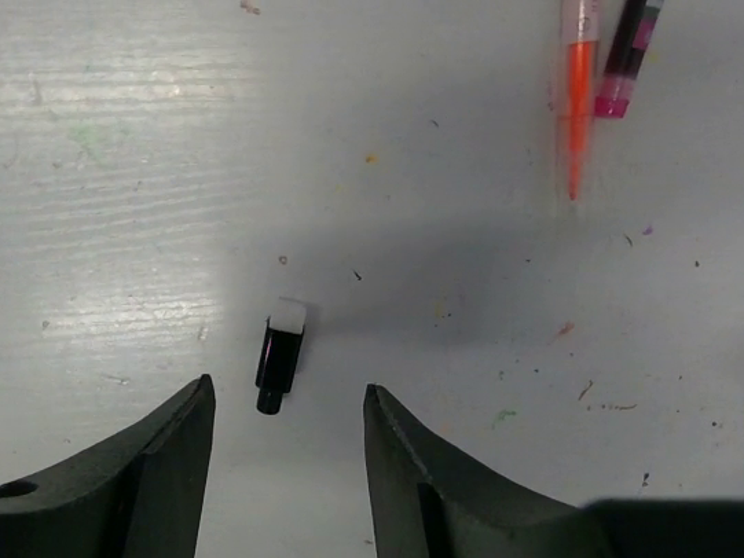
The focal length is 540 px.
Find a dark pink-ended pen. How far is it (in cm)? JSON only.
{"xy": [627, 59], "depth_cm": 15.4}
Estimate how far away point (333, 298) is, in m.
0.188
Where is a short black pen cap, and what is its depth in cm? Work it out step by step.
Location: (279, 358)
Edges: (268, 414), (289, 302)
Apparent size = √((289 - 268)² + (414 - 302)²) = 114 px
Real size ≈ 4.1 cm
Distance from the camera = focal length × real size / apparent size = 540 × 4.1 / 114 = 19.4 cm
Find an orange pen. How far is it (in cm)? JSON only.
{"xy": [578, 94], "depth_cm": 16.0}
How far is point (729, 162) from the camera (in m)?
0.171
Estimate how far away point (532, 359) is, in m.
0.197
